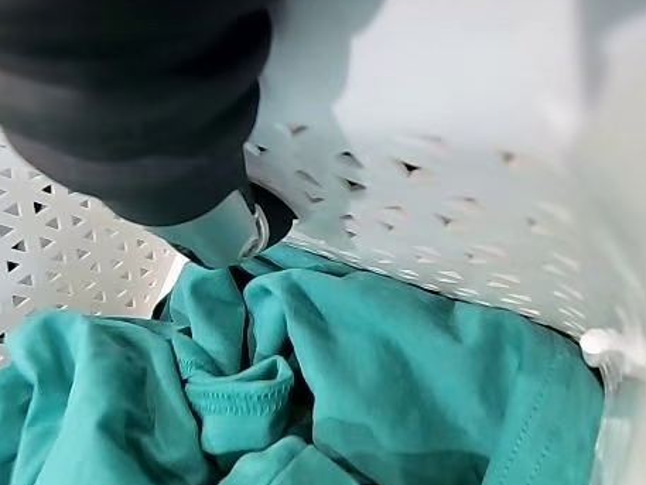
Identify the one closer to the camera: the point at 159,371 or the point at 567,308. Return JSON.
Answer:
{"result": "point at 567,308"}
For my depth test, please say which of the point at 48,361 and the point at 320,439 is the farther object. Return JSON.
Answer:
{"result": "point at 48,361"}
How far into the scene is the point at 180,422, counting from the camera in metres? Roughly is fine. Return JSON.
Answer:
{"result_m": 0.14}
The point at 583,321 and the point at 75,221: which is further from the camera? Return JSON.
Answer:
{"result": "point at 75,221"}
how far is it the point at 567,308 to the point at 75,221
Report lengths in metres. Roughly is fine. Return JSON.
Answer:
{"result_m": 0.21}
